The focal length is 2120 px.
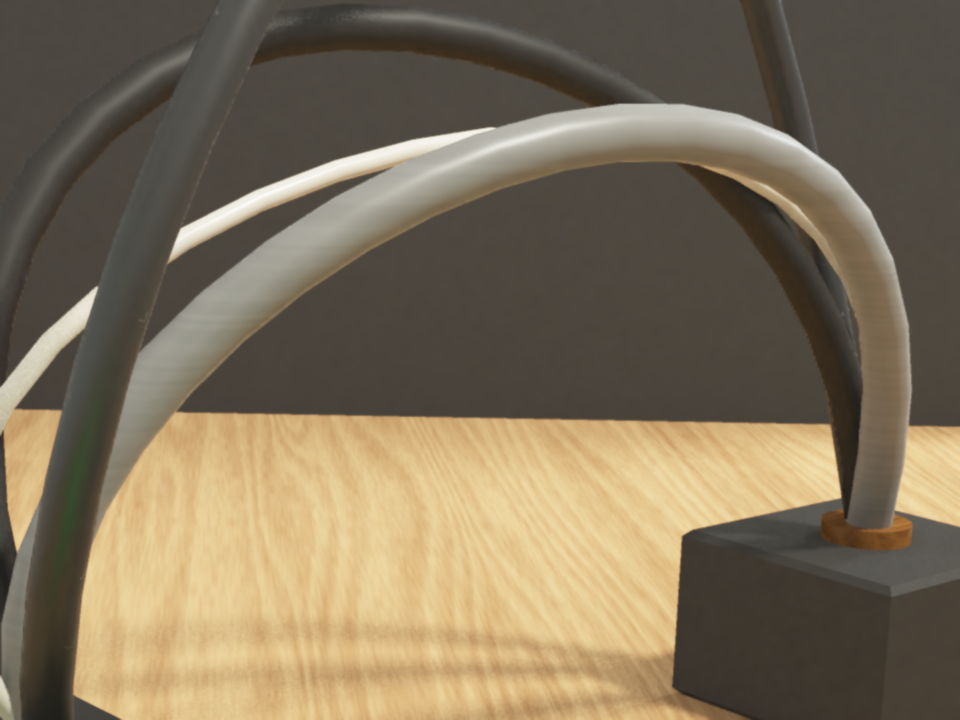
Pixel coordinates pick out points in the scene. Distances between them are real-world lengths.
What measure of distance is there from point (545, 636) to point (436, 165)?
25.3 cm

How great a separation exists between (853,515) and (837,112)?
0.412 meters

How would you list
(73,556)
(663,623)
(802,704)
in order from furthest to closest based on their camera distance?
(663,623), (802,704), (73,556)

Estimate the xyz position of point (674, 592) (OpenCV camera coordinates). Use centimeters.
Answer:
(6.4, 7.7, 69.8)

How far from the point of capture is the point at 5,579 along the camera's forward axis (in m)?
0.412

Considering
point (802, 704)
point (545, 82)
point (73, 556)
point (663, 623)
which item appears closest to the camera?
point (73, 556)

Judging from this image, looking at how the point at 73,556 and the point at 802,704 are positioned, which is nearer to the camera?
the point at 73,556

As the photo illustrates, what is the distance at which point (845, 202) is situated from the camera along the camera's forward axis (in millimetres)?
499

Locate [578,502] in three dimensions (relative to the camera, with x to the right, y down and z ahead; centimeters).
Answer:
(3.8, 5.5, 81.4)

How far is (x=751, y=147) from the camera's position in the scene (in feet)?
1.547

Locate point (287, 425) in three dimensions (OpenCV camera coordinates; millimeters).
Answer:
(-84, 29, 929)

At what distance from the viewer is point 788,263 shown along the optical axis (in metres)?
0.548

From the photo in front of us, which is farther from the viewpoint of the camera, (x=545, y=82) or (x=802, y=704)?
(x=802, y=704)

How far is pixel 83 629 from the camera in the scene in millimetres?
631

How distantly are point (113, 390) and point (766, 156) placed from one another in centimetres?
17.8

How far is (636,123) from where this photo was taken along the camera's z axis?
45.0 cm

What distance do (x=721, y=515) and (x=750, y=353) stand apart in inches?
7.20

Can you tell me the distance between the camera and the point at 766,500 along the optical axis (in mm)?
831

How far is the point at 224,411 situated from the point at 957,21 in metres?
0.374

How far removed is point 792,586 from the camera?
56.2 cm

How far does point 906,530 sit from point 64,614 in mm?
278

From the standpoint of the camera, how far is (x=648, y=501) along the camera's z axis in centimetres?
82.1
